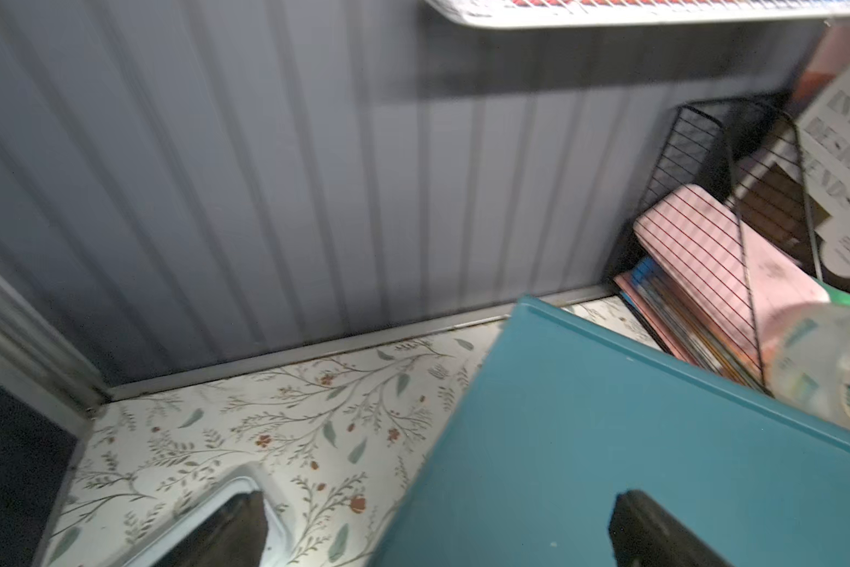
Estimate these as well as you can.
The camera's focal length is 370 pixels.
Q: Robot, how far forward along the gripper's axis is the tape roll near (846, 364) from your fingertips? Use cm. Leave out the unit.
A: 19.2
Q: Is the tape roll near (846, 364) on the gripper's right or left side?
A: right
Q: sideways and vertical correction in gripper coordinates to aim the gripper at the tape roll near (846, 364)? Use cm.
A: right 35.3, then down 9.8
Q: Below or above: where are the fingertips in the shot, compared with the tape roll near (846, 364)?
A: below
